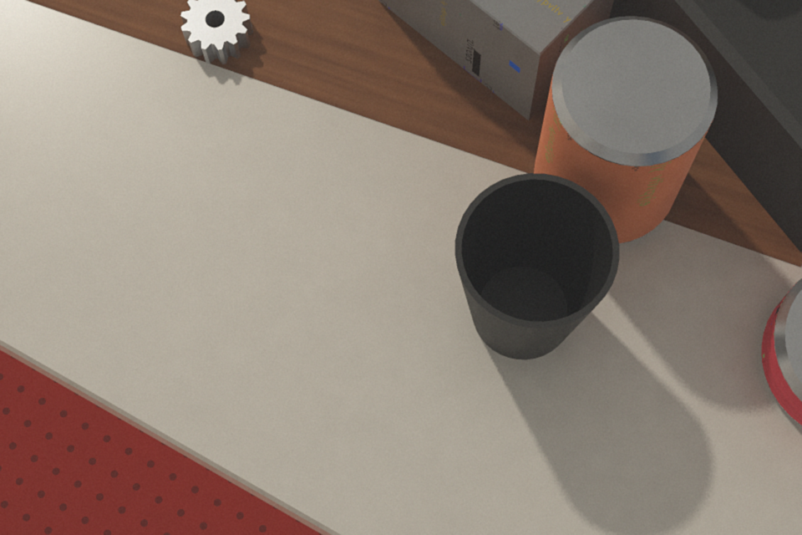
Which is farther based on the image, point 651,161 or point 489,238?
point 489,238

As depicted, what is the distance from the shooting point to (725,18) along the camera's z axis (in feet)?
2.414

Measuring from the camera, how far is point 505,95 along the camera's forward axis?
2.352ft

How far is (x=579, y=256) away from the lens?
2.125 feet

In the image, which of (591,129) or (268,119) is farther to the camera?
(268,119)

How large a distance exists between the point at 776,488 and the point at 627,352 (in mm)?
96

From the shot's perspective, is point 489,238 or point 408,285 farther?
point 408,285

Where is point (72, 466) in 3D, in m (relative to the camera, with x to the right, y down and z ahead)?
(-0.334, 0.202, 1.382)

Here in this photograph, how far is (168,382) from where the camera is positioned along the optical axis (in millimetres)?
678

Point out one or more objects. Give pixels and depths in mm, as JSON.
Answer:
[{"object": "can", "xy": [628, 117], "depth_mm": 600}, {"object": "gear", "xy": [219, 37], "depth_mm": 721}]

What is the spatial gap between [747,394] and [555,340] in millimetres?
110

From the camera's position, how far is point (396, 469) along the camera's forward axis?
0.663 metres

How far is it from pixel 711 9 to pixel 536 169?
142 millimetres

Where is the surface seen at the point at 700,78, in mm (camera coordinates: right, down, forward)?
(133, -84, 606)

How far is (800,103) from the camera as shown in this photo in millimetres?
719

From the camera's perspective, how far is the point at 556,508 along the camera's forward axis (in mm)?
655

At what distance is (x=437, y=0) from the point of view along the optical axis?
0.689 m

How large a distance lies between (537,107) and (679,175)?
11.1 centimetres
